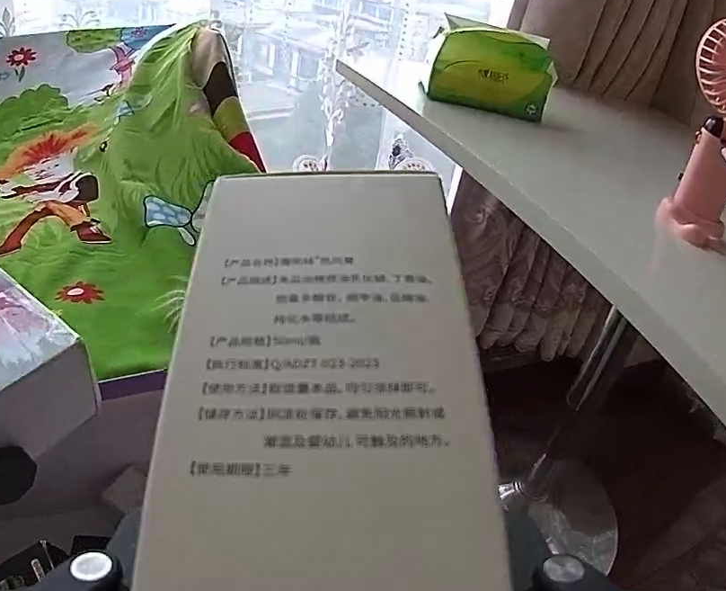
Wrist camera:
Operator: Could you estimate how far the surface at <519, 285> is from the camera in cm? Spell it out.
Robot: One hundred eleven centimetres
Operator: What is the distance between the camera and the surface at <7, 48> in cm? Spell it out.
Robot: Sixty-two centimetres
Operator: How far is the surface at <144, 461> from me, looking through this camera in cm? Spell it out.
Robot: Thirty-three centimetres
Operator: Tell me how far it is between the surface at <7, 48> and the surface at <378, 146>. [cm] Spell it out.
Robot: Sixty-three centimetres
Operator: What's the z-distance of the surface at <336, 520> from the camera in cm? Spell it out.
Robot: Seven centimetres
